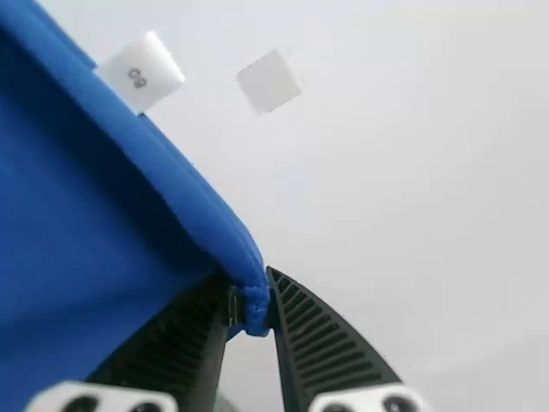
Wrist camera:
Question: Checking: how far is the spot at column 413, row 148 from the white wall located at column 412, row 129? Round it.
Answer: About 2 cm.

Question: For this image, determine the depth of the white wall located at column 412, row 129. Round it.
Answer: About 38 cm.

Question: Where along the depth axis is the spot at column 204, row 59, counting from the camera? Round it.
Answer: About 36 cm.

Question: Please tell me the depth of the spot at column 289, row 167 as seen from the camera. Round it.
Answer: About 40 cm.

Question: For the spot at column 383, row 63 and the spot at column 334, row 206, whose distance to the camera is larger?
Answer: The spot at column 334, row 206.

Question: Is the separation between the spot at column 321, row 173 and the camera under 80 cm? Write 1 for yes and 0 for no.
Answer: 1

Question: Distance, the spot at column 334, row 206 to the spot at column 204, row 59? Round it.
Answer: About 19 cm.

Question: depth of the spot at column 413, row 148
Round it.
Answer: About 38 cm.

